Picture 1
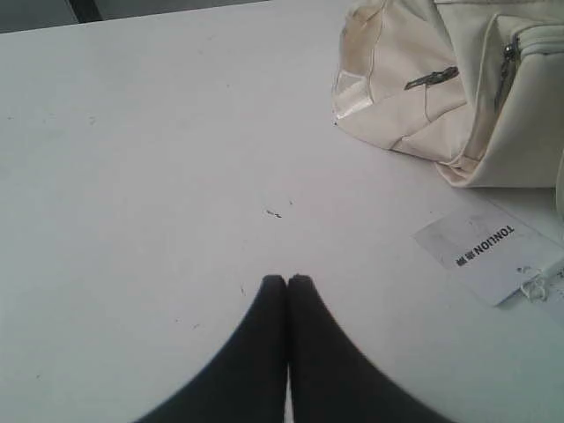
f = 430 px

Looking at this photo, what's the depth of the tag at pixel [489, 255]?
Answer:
About 273 millimeters.
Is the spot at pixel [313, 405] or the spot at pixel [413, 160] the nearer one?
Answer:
The spot at pixel [313, 405].
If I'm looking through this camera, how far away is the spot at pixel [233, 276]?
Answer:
About 285 millimeters.
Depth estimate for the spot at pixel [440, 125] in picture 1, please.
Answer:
About 293 millimeters.
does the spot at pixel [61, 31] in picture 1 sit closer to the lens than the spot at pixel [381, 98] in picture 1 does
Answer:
No.
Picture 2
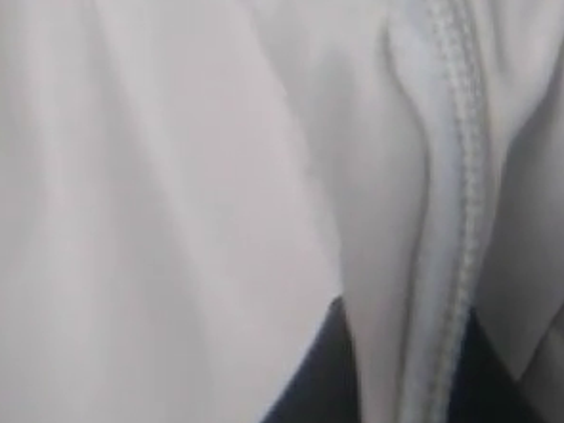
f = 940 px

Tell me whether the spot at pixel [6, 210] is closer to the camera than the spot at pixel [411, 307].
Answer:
No.
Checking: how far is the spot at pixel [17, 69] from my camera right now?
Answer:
About 218 millimeters.
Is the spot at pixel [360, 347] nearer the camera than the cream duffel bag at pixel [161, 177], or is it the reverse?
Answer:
The spot at pixel [360, 347].
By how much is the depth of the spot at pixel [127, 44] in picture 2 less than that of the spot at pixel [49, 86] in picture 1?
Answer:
322 millimeters.
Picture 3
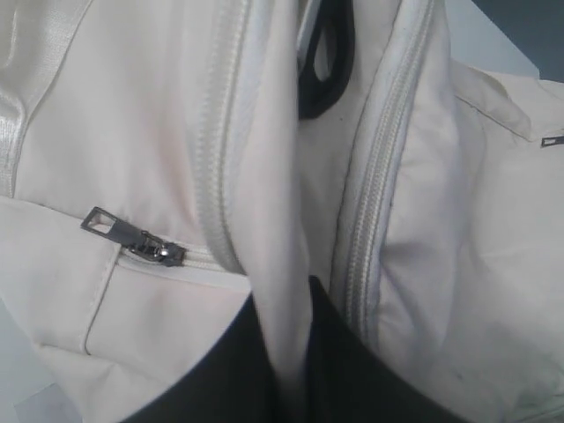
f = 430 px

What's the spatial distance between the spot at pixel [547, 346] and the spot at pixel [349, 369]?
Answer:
About 299 millimeters.
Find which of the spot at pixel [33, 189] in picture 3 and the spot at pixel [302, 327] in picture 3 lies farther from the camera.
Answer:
The spot at pixel [33, 189] in picture 3.
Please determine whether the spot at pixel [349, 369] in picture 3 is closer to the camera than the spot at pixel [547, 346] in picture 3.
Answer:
Yes.
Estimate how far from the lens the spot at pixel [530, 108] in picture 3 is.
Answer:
About 408 millimeters.
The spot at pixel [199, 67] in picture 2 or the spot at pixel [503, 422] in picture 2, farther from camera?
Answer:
The spot at pixel [199, 67] in picture 2.
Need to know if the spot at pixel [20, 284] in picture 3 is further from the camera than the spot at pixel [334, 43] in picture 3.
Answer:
Yes.
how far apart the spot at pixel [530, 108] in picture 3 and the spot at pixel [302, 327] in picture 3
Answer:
About 407 millimeters.
